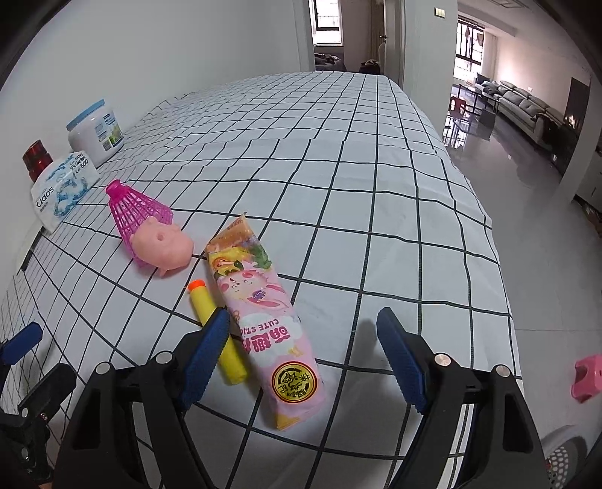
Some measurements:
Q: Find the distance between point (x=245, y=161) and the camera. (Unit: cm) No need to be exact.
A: I'd estimate 24 cm.
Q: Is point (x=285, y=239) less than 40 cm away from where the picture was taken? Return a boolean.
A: True
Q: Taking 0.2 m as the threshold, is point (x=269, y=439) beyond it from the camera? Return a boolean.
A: False
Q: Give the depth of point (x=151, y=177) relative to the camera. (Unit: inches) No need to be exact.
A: Estimated at 10 in.
